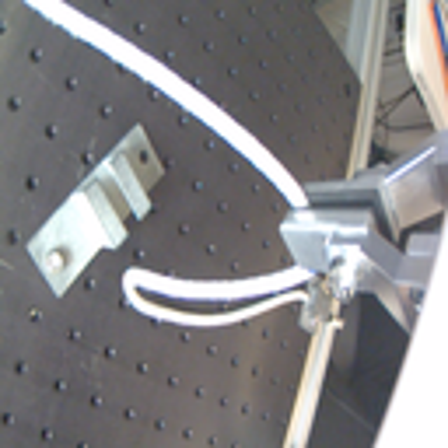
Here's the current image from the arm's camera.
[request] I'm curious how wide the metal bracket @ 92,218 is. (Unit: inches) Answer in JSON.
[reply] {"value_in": 1.3}
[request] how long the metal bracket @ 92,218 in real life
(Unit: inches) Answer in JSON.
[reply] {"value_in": 3.4}
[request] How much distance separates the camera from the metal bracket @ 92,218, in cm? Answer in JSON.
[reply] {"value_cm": 19.3}
